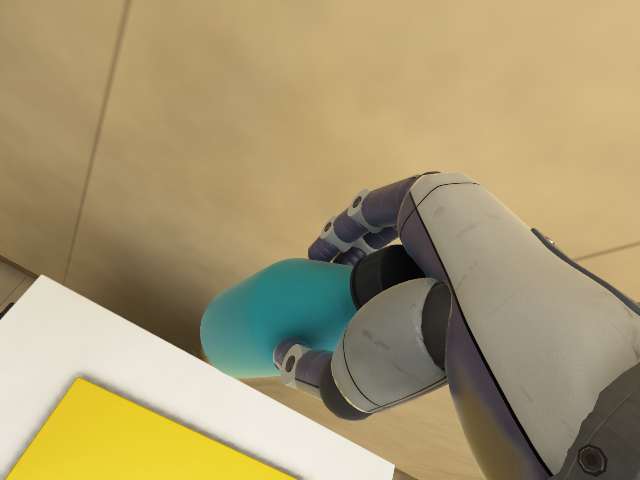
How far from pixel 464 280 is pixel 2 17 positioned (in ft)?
1.661

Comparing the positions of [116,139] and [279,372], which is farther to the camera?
[116,139]

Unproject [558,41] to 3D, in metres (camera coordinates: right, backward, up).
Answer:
(0.148, -0.239, 0.123)

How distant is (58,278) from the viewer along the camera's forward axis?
106.0 centimetres

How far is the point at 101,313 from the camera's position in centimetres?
47.6

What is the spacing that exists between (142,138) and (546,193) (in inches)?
16.90

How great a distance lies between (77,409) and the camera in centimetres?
42.3

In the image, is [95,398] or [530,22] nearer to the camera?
[530,22]

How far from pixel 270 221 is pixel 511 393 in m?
0.444

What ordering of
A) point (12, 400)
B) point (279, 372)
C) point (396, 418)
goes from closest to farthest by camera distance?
point (279, 372) < point (12, 400) < point (396, 418)

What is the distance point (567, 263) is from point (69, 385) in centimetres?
51.1

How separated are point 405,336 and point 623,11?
24.7cm

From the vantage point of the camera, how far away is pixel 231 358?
225mm

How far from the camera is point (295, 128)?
36.4 cm

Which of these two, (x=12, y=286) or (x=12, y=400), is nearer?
(x=12, y=400)

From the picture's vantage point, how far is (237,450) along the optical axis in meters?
0.514

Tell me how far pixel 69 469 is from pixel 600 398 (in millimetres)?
507

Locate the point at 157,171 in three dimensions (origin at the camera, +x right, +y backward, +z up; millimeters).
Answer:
(-210, -497, 88)

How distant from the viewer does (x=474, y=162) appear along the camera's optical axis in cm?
32.8

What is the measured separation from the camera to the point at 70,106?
45.3 cm

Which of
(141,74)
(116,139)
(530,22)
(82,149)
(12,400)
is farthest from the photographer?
(82,149)

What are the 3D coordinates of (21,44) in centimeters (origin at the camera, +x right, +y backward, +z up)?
(-31.0, -40.0, 20.3)

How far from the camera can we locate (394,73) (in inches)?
11.44
